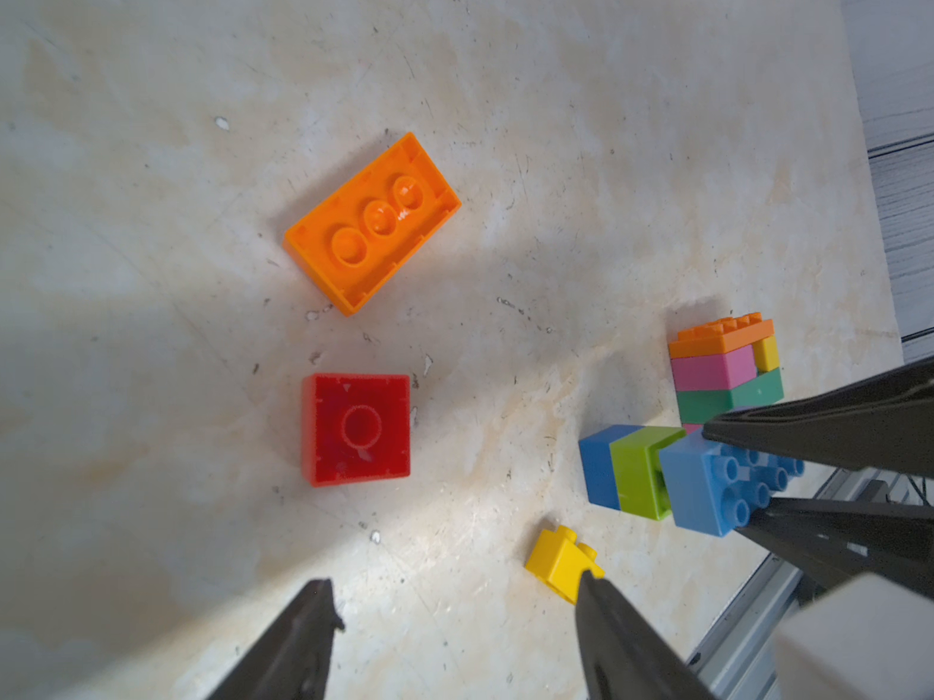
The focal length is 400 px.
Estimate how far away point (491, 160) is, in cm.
18.3
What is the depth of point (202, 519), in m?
0.120
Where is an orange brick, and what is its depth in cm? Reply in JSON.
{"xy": [368, 228], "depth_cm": 13.8}
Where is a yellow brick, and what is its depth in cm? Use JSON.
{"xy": [562, 560], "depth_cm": 17.1}
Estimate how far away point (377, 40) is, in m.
0.157
